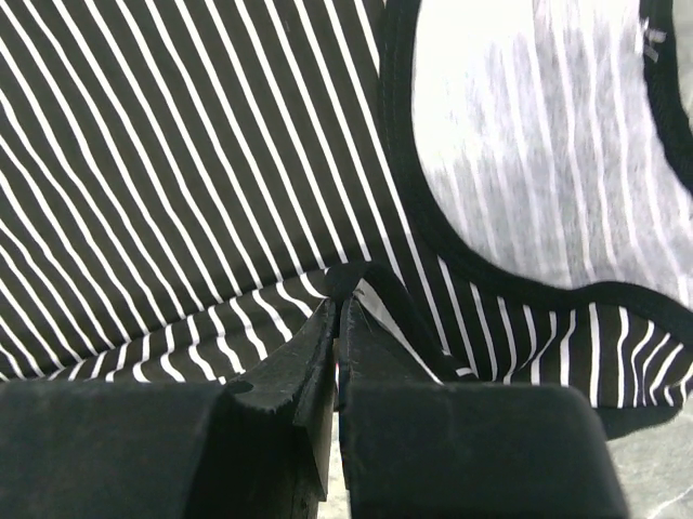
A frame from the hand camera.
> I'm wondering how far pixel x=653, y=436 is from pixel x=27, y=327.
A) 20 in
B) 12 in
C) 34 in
B
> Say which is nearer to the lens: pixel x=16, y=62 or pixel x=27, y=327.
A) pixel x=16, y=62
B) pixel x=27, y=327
A
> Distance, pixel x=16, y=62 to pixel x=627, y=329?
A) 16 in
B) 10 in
B
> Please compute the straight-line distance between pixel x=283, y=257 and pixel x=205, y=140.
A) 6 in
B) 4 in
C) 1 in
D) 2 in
D
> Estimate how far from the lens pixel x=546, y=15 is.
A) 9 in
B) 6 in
B
